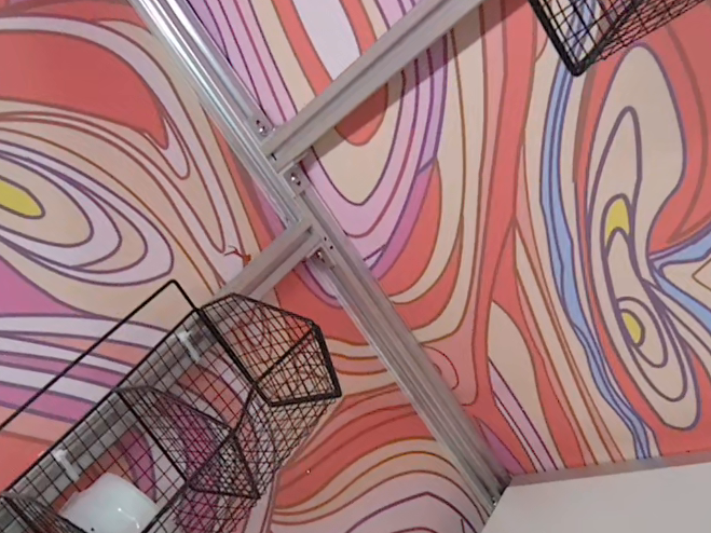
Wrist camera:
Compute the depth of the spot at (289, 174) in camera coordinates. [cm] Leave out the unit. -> 83.1
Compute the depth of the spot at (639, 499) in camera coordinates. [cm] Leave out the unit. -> 67.5
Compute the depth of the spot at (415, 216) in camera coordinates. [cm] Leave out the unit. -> 78.7
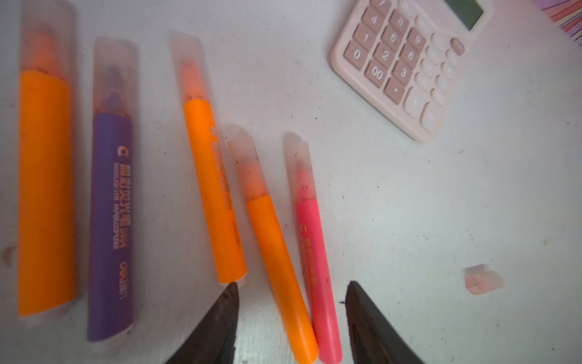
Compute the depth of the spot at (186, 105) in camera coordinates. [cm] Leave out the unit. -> 11.3
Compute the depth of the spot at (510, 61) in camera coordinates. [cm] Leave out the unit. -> 28.9
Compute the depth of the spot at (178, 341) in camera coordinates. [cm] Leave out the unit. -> 10.6
